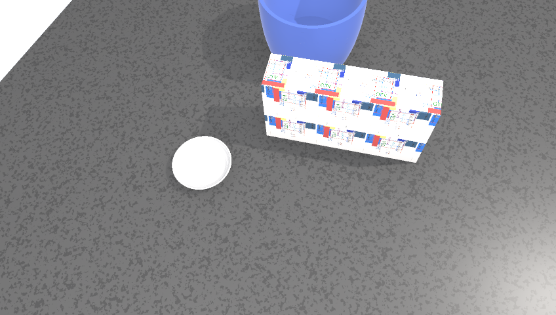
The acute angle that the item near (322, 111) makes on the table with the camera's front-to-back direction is 73 degrees.
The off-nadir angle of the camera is 27 degrees.
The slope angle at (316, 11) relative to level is 76 degrees.
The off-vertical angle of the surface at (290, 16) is 14 degrees.
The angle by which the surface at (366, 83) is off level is 0 degrees.
